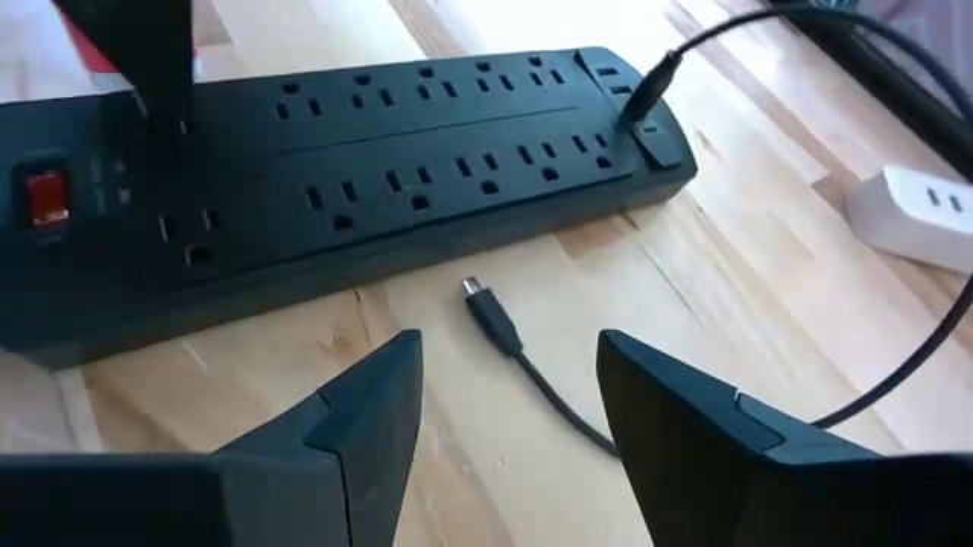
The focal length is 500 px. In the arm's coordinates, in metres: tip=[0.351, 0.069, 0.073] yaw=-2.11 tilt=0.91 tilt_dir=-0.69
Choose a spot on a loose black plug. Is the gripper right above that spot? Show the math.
Loose black plug: pixel (487, 309)
Spot straight below the gripper: (467, 439)
Offset right in the picture ≈ 0.006 m
Offset up in the picture ≈ 0.050 m
Picture right, in the arm's axes = (cos(yaw), sin(yaw)) = (cos(-2.11), sin(-2.11)) = (-0.513, -0.858)
Picture up, in the arm's axes = (-sin(yaw), cos(yaw)) = (0.858, -0.513)
Move = offset right * picture right + offset up * picture up = 0.006 * (-0.513, -0.858) + 0.050 * (0.858, -0.513) = (0.040, -0.031) m
Goal = tip + move = (0.351, 0.069) + (0.040, -0.031) = (0.391, 0.038) m
Length of the move = sqrt(0.040^2 + (-0.031)^2) = 0.051 m
Lined up (within 0.02 m)? 0.051 >= 0.02, so no
